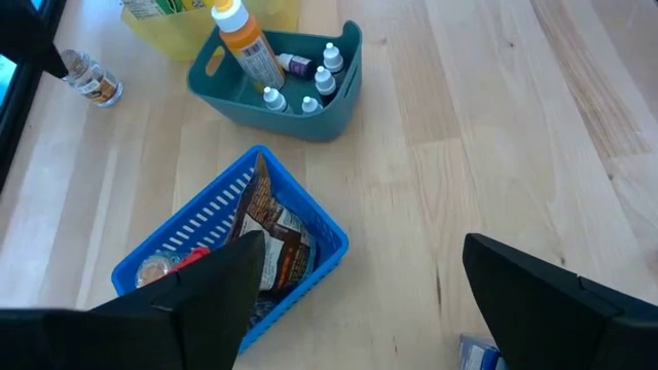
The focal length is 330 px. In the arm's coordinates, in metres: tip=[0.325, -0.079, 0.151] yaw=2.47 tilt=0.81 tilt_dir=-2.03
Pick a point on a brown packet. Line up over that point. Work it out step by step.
Brown packet: at (261, 215)
Spot straight below the gripper: (392, 302)
Gap right in the image ~ -0.073 m
Gap up in the image ~ 0.045 m
Image right, in the arm's axes = (cos(yaw), sin(yaw)) = (cos(2.47), sin(2.47)) = (-0.783, 0.622)
Image up, in the arm's axes = (-sin(yaw), cos(yaw)) = (-0.622, -0.783)
Move = gap right * image right + gap up * image up = -0.073 * (-0.783, 0.622) + 0.045 * (-0.622, -0.783) = (0.029, -0.081) m
Goal = tip + move = (0.325, -0.079) + (0.029, -0.081) = (0.354, -0.160) m
Length of the move = sqrt(0.029**2 + (-0.081)**2) = 0.086 m
Lined up before the move (within 0.02 m)? 0.086 >= 0.02, so no
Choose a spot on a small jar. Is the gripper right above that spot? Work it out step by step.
Small jar: at (89, 78)
Spot straight below the gripper: (392, 302)
Gap right in the image ~ -0.318 m
Gap up in the image ~ 0.244 m
Image right, in the arm's axes = (cos(yaw), sin(yaw)) = (cos(2.47), sin(2.47)) = (-0.783, 0.622)
Image up, in the arm's axes = (-sin(yaw), cos(yaw)) = (-0.622, -0.783)
Move = gap right * image right + gap up * image up = -0.318 * (-0.783, 0.622) + 0.244 * (-0.622, -0.783) = (0.097, -0.389) m
Goal = tip + move = (0.325, -0.079) + (0.097, -0.389) = (0.422, -0.468) m
Length of the move = sqrt(0.097**2 + (-0.389)**2) = 0.401 m
Lined up (within 0.02 m)? 0.401 >= 0.02, so no
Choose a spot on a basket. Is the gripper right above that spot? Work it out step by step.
Basket: at (197, 227)
Spot straight below the gripper: (392, 302)
Gap right in the image ~ -0.151 m
Gap up in the image ~ 0.059 m
Image right, in the arm's axes = (cos(yaw), sin(yaw)) = (cos(2.47), sin(2.47)) = (-0.783, 0.622)
Image up, in the arm's axes = (-sin(yaw), cos(yaw)) = (-0.622, -0.783)
Move = gap right * image right + gap up * image up = -0.151 * (-0.783, 0.622) + 0.059 * (-0.622, -0.783) = (0.082, -0.140) m
Goal = tip + move = (0.325, -0.079) + (0.082, -0.140) = (0.407, -0.219) m
Length of the move = sqrt(0.082**2 + (-0.140)**2) = 0.162 m
Lined up (within 0.02 m)? 0.162 >= 0.02, so no
